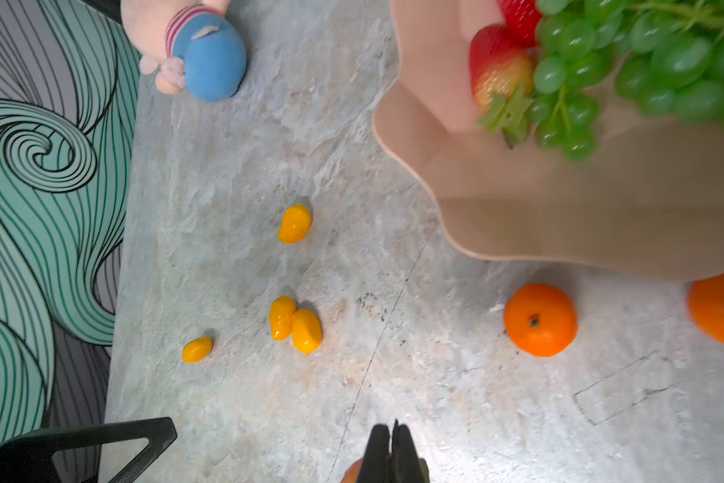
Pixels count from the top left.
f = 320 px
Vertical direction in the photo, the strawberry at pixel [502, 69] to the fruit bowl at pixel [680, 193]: down.
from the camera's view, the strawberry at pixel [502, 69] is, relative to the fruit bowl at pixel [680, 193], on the left.
